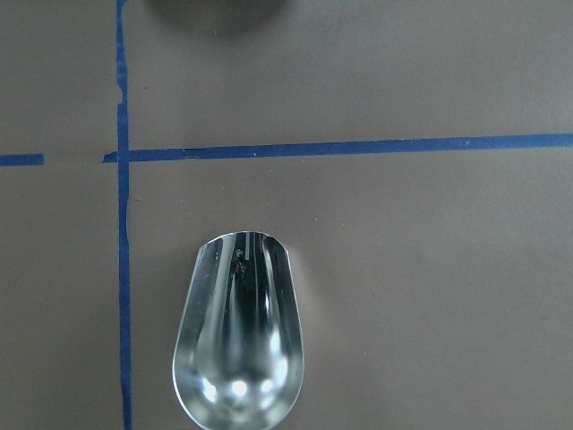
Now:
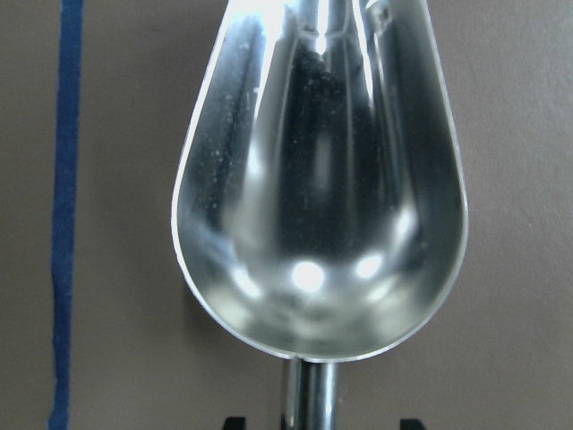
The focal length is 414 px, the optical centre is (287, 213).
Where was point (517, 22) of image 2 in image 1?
[351, 245]
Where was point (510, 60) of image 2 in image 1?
[348, 265]
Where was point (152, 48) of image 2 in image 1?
[164, 268]
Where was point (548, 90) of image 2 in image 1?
[370, 281]
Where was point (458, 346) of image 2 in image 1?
[328, 418]
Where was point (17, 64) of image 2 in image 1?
[99, 278]
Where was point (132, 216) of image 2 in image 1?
[158, 353]
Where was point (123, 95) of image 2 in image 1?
[150, 292]
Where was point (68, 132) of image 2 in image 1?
[125, 311]
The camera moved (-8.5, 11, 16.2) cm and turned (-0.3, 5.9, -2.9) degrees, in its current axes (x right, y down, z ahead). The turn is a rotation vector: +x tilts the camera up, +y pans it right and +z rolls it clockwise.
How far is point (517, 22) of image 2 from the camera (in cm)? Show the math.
Match in image 1: (351, 245)
Lens distortion: small
Without the rotation = (351, 245) rotated by (0.3, -5.9, 2.9) degrees = (306, 245)
Disparity in y = 245 - 22 = 223 px
Pixels from centre = 245 - 213 = 32 px
Depth = (focal length * move down - pixels from centre * move ahead) / disparity = (414 * 11 - 32 * 16.2) / 223 = (4554 - 518.4) / 223 = 4035.6 / 223 = 18.1 cm
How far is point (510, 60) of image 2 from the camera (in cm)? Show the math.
Match in image 1: (348, 265)
Lens distortion: small
Without the rotation = (348, 265) rotated by (0.3, -5.9, 2.9) degrees = (302, 264)
Disparity in x = 302 - 510 = -208 px
Pixels from centre = 302 - 287 = 15 px
Depth = (focal length * move right - pixels from centre * move ahead) / disparity = (414 * (-8.5) - 15 * 16.2) / (-208) = (-3519 - 243) / (-208) = -3762 / (-208) = 18.1 cm
